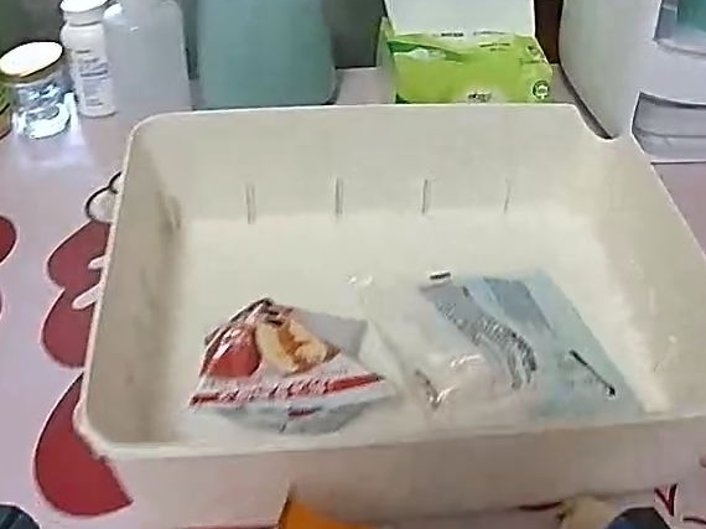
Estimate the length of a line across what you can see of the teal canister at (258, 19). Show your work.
Real size ≈ 9.7 cm
Opposite edges: (197, 22), (325, 16)
Size in pixels = √((325 − 197)² + (22 − 16)²) = 128 px
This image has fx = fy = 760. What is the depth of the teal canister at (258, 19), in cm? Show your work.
Distance = focal length × real size ÷ size in pixels = 760 × 9.7 ÷ 128 = 57.6 cm
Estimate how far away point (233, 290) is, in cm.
47.3
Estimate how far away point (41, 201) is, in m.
0.540
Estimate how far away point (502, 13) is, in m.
0.571
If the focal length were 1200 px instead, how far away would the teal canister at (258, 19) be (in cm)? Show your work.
Distance = focal length × real size ÷ size in pixels = 1200 × 9.7 ÷ 128 = 90.9 cm
